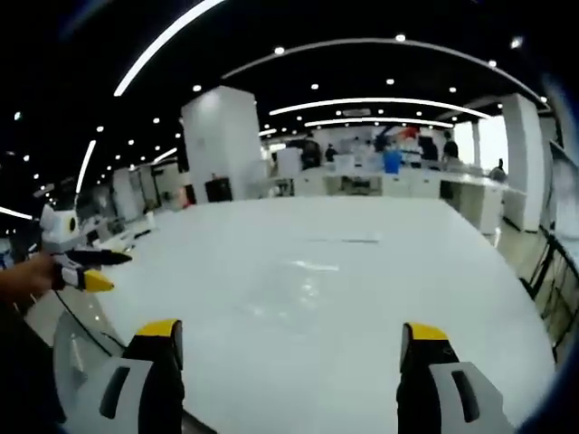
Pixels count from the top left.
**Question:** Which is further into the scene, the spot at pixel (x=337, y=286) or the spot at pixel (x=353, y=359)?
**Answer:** the spot at pixel (x=337, y=286)

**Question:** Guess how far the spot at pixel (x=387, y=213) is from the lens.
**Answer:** 61.7 cm

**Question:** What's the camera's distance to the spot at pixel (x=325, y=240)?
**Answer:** 54.8 cm

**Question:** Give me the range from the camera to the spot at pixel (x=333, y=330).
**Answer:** 27.0 cm

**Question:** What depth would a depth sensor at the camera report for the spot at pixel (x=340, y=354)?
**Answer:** 22.5 cm

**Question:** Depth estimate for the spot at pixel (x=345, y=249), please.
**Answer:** 48.3 cm

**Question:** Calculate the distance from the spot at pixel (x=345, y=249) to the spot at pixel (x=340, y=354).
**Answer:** 29.6 cm

